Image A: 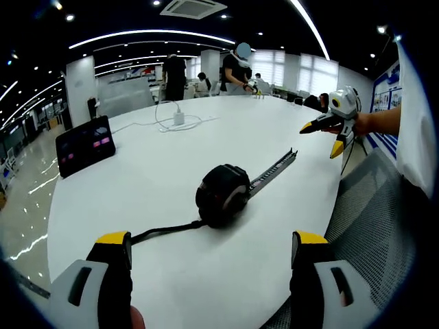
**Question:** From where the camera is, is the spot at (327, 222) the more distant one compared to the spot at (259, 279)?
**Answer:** Yes.

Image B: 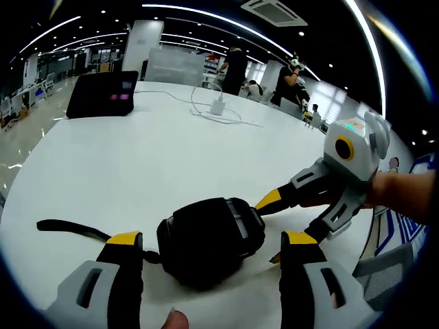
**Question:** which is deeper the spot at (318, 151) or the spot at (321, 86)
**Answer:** The spot at (321, 86).

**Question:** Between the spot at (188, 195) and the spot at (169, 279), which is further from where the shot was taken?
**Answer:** The spot at (188, 195).

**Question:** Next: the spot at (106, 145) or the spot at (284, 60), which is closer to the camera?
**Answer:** The spot at (106, 145).

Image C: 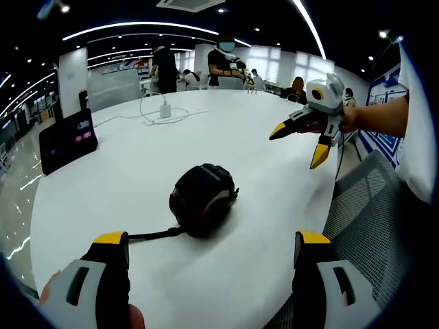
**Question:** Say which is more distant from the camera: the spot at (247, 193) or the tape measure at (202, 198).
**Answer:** The spot at (247, 193).

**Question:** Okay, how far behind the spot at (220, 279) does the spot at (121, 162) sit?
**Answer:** ~16.1 centimetres.

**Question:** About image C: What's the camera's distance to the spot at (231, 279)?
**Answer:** ~13.8 centimetres.

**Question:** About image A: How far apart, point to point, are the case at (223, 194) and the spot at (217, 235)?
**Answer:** ~7.5 centimetres.

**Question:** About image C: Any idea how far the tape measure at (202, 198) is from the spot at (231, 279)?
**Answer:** ~11.1 centimetres.

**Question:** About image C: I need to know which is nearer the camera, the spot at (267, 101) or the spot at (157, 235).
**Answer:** The spot at (157, 235).

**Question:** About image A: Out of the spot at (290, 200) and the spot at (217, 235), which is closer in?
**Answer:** The spot at (217, 235).

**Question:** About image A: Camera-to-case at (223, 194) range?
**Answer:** ~17.7 centimetres.

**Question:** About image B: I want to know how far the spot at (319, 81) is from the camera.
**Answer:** ~417.5 centimetres.

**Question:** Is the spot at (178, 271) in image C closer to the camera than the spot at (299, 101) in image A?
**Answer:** Yes.

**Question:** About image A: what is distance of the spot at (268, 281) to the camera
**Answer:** ~14.0 centimetres.

